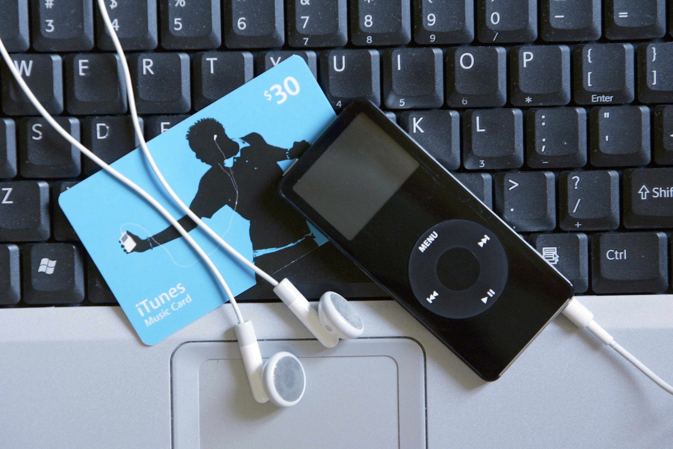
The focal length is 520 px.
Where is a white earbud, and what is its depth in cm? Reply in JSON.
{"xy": [326, 315], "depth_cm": 15.2}
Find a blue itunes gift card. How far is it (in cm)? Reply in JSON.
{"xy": [216, 191], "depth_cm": 16.1}
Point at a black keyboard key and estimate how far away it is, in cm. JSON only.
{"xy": [629, 262], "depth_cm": 16.1}
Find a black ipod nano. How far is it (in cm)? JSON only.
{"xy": [425, 239], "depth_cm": 16.0}
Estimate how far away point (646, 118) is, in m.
0.160
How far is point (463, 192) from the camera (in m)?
0.159
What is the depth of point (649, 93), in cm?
16.0
